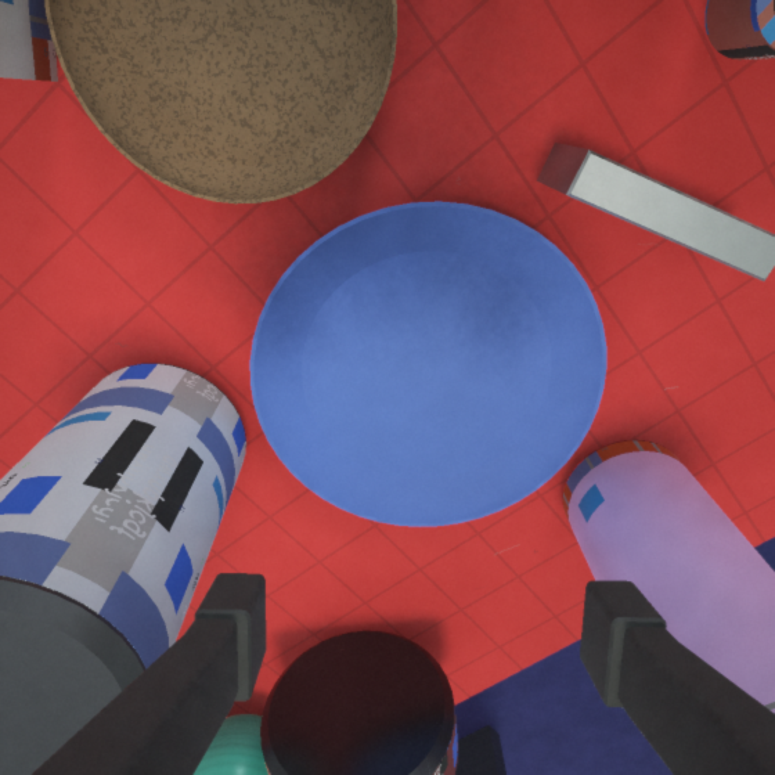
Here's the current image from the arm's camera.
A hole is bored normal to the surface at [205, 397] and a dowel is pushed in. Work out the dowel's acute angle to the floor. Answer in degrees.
0°.
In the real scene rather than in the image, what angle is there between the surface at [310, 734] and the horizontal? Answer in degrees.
90°.
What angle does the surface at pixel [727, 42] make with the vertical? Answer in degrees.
2°.
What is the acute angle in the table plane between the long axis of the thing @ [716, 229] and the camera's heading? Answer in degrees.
67°.
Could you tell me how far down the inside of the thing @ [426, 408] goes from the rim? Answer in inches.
0.3 in.
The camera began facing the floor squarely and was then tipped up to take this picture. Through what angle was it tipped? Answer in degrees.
26°.
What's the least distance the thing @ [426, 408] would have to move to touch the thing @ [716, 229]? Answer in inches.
0.5 in.
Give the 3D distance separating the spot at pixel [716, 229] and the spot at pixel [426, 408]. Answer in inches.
4.6 in.
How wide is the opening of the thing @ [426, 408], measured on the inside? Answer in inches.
5.2 in.
